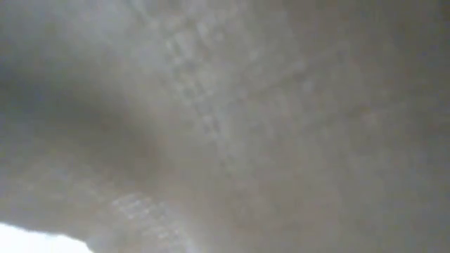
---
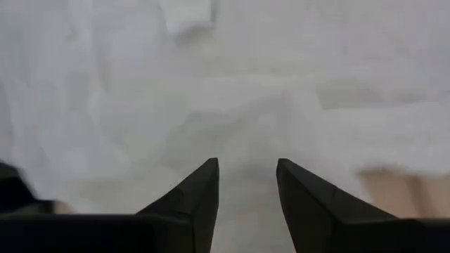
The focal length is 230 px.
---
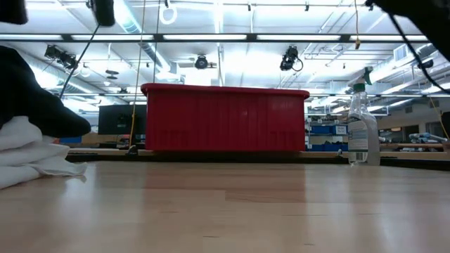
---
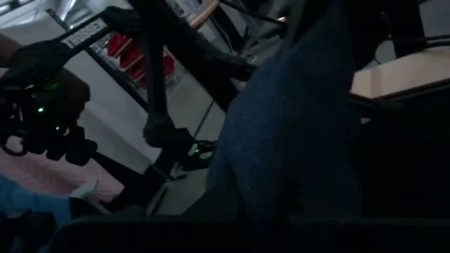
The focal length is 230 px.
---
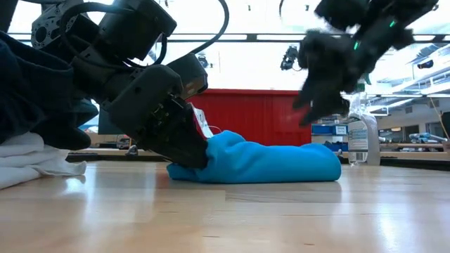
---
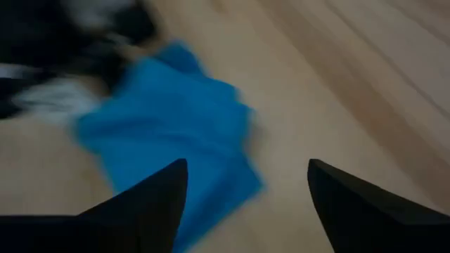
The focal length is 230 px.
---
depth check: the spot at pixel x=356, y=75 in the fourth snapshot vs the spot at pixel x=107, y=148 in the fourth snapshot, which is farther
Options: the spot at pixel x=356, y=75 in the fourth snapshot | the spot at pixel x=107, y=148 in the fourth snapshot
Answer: the spot at pixel x=107, y=148 in the fourth snapshot
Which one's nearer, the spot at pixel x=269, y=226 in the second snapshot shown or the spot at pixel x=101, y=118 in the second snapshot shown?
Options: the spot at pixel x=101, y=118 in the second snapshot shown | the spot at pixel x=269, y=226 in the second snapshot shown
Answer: the spot at pixel x=269, y=226 in the second snapshot shown
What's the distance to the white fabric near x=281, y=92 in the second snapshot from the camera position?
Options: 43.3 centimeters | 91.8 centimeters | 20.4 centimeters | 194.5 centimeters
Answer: 20.4 centimeters
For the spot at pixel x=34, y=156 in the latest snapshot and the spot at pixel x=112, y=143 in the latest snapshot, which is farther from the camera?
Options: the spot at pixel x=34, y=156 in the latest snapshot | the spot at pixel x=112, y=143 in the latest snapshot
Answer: the spot at pixel x=34, y=156 in the latest snapshot
